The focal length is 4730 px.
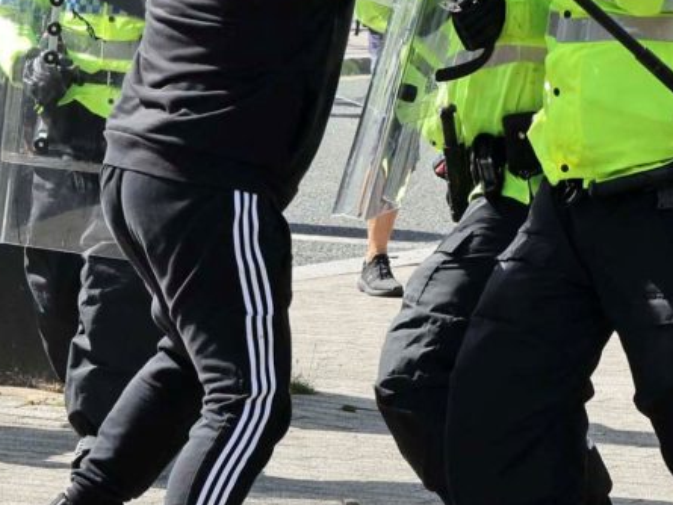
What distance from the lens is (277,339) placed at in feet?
33.1

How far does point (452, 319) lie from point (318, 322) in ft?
26.0

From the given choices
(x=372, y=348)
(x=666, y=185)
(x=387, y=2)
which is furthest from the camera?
(x=372, y=348)

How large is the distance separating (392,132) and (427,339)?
550 mm

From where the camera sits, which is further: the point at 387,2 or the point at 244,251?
the point at 387,2

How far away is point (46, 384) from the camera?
15655mm

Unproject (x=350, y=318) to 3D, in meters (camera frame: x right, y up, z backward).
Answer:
(0.05, -0.26, -18.88)

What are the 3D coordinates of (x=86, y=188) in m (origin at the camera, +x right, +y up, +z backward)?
(-0.70, 0.18, -13.20)

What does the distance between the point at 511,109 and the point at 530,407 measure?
1142 millimetres

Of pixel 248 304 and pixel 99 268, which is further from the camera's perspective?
pixel 99 268

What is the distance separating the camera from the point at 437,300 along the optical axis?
426 inches

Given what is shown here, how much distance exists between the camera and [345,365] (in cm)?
1686

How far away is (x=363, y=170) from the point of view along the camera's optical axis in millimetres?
10436

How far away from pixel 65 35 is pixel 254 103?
326cm

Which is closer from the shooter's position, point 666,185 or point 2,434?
point 666,185

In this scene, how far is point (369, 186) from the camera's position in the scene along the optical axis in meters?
10.5

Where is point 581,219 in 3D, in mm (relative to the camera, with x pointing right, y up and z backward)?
(516, 69, -9994)

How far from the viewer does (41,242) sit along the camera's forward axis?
13309mm

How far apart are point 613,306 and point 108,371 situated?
2841 mm

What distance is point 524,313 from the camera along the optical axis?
10.1 metres

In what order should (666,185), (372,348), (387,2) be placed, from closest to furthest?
(666,185) → (387,2) → (372,348)

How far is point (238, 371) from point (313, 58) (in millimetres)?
690

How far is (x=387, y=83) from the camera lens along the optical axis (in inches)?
409
